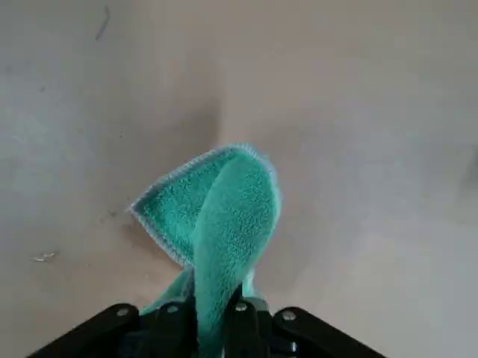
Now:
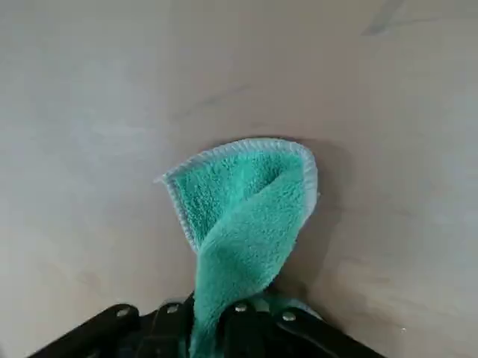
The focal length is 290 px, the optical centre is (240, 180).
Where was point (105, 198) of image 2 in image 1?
out of view
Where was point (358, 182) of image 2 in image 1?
[109, 127]
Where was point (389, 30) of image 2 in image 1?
[107, 36]
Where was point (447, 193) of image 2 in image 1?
[157, 134]
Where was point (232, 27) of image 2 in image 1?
[17, 20]
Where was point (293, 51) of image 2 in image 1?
[57, 41]
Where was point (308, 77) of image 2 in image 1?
[68, 58]
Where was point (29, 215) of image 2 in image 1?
out of view
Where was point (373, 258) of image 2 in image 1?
[127, 182]
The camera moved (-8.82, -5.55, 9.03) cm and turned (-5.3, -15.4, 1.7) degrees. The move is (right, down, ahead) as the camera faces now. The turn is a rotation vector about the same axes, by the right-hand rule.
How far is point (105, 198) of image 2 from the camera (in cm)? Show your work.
In image 1: out of view, so can't triangulate
Estimated depth ≈ 16.9 cm
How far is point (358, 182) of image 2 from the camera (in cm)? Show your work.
In image 1: (109, 127)
Lens distortion: small
With the camera's turn undone = (109, 127) rotated by (5.3, 15.4, -1.7) degrees = (191, 107)
Parallax in x = 191 - 358 = -167 px
Pixels from centre = 191 - 240 = -49 px
Depth = (focal length × move right - pixels from centre × move ahead) / parallax = (290 × (-8.82) - (-49) × 9.03) / (-167) = (-2557.8 - (-442.47)) / (-167) = -2115.33 / (-167) = 12.7 cm
